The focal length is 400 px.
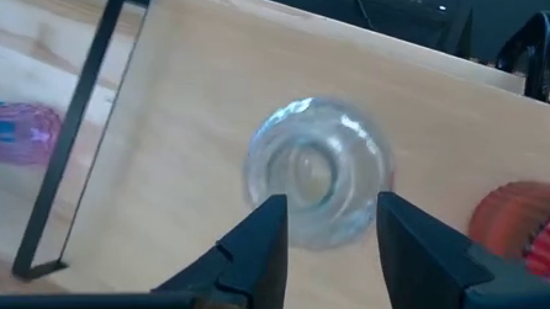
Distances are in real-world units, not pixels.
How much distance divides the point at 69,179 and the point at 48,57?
0.865 ft

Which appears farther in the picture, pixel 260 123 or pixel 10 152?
pixel 10 152

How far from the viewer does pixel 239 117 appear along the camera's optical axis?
0.24 meters

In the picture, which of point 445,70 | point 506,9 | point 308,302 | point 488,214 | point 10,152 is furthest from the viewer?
point 506,9

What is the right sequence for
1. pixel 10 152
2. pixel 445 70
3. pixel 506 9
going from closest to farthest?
pixel 445 70 → pixel 10 152 → pixel 506 9

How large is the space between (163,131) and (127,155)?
0.03m

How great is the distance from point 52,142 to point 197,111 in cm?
27.9

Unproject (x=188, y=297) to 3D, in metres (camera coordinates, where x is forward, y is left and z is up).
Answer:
(0.037, 0.008, -0.013)

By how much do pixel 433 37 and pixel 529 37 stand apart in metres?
0.38

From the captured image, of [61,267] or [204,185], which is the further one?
[61,267]

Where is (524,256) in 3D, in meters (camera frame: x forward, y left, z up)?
(0.124, -0.080, -0.033)

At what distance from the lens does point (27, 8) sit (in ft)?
1.57

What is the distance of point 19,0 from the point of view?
1.585 ft

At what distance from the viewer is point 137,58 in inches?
10.22

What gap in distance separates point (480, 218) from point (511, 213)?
0.04 m

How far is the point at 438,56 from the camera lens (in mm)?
338

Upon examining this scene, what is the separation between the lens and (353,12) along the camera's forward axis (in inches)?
27.98

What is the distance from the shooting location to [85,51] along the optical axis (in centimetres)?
45.5

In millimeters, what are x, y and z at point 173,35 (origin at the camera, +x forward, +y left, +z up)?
(253, 64, 76)

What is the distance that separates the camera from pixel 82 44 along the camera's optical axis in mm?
456

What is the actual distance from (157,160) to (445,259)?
21.5 centimetres

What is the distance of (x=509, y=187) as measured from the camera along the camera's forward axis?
0.613 feet

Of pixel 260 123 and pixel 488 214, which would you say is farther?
pixel 260 123
